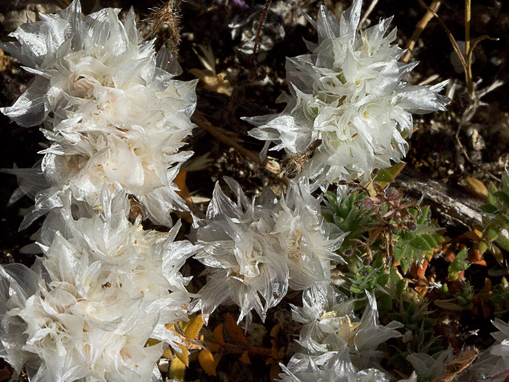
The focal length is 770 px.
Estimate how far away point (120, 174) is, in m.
0.100
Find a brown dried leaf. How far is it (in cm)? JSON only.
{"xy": [235, 331], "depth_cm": 11.3}
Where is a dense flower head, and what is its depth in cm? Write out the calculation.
Location: (263, 248)
Opposite edges: (195, 303), (332, 224)
Apparent size = √((332 − 195)² + (303 − 224)²) = 158 px
True size ≈ 2.1 cm
Depth = focal length × true size / apparent size = 770 × 2.1 / 158 = 10.2 cm
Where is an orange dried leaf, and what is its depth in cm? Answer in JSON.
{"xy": [182, 186], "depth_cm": 11.5}
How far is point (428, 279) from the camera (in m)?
0.122
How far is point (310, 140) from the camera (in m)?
0.102
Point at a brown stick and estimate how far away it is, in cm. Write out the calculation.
Location: (233, 143)
Opposite edges: (193, 115), (286, 180)
Apparent size = √((286 − 193)² + (180 − 115)²) = 113 px
True size ≈ 1.8 cm
Depth = focal length × true size / apparent size = 770 × 1.8 / 113 = 12.3 cm
